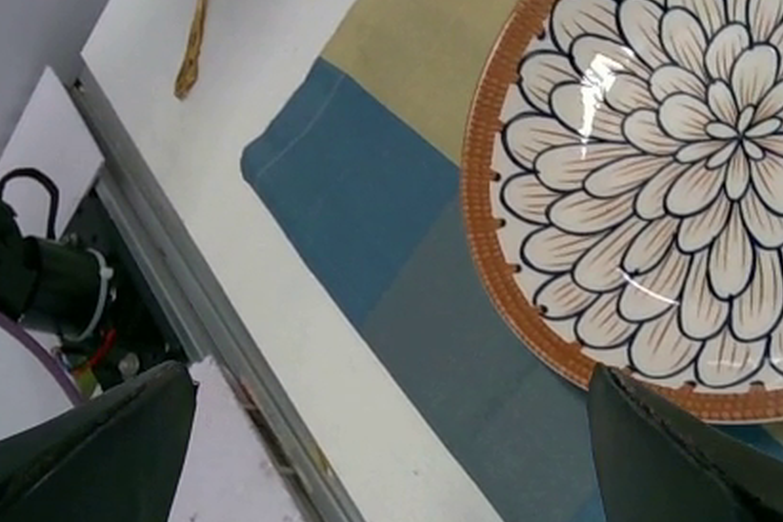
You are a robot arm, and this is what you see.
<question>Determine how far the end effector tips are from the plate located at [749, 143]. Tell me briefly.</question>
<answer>The gap is 7 in.</answer>
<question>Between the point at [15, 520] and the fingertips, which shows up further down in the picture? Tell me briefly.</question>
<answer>The point at [15, 520] is further down in the picture.</answer>
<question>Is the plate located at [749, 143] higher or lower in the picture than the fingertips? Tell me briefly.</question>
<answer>In the picture, the plate located at [749, 143] appears higher than the fingertips.</answer>
